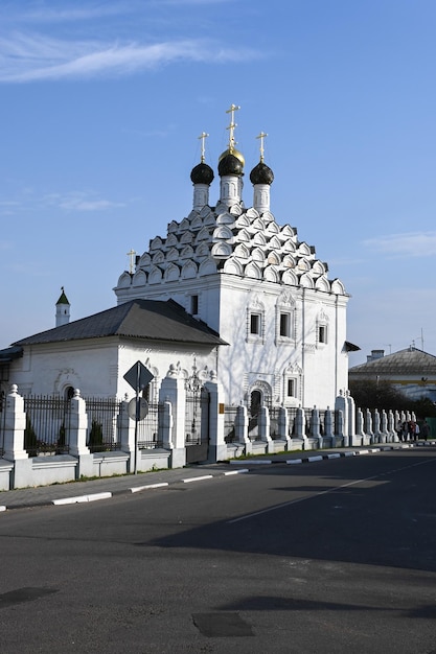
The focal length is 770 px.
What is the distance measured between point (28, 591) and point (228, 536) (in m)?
3.24

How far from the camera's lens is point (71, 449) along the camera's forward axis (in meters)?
15.9

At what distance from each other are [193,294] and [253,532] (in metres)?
29.2

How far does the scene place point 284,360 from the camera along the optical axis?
3944 centimetres

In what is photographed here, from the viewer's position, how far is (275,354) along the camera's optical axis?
3900cm

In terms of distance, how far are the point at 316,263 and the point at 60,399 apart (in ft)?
94.3

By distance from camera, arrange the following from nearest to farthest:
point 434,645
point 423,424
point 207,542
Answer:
1. point 434,645
2. point 207,542
3. point 423,424

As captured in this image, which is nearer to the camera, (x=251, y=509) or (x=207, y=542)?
(x=207, y=542)

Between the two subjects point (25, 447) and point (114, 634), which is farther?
point (25, 447)

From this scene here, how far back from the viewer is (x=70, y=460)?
610 inches

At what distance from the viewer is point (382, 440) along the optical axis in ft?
129

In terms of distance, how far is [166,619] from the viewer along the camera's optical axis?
5344mm

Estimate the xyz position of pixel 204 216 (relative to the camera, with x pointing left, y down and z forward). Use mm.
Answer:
(720, -5847, 41062)

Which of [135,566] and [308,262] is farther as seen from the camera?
[308,262]

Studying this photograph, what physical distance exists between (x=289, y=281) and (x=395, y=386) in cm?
3882

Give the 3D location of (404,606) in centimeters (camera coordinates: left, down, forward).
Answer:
(-142, 213, 589)

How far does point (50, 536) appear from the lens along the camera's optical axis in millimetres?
8961

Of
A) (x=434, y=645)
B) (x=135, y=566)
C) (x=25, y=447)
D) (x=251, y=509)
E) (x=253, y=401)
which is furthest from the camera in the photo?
(x=253, y=401)

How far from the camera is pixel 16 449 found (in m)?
14.0

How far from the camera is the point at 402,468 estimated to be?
20406 mm

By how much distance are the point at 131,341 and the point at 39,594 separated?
25881 millimetres

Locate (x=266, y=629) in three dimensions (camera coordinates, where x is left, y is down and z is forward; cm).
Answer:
(-32, 202, 518)

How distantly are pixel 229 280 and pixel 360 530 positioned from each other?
2808 centimetres
